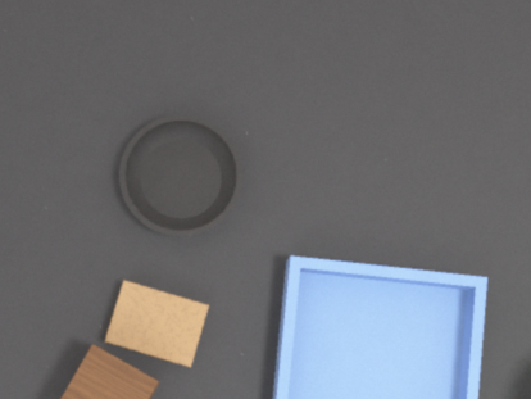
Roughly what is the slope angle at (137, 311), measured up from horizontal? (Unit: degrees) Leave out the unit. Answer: 0
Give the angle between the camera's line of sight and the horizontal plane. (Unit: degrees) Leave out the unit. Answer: 79
